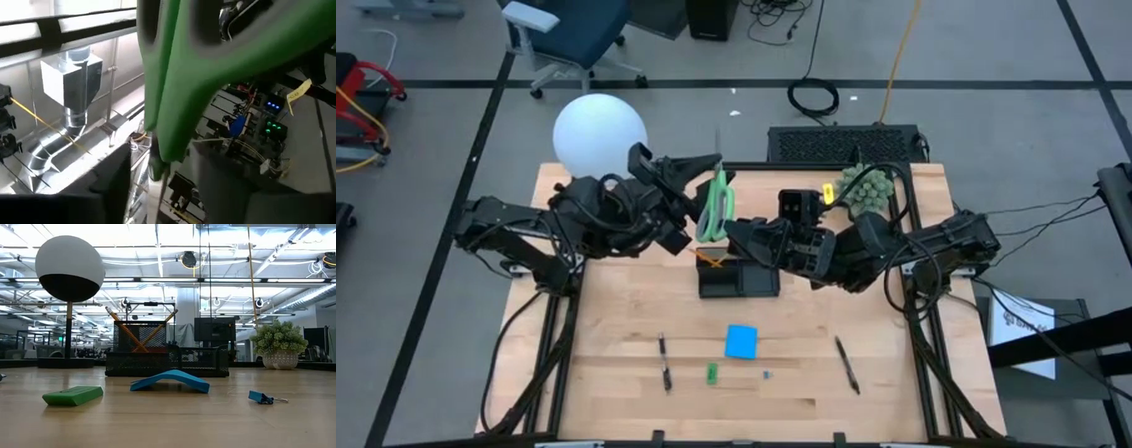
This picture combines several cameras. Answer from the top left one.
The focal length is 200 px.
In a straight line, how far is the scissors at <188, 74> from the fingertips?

roughly 2.2 inches

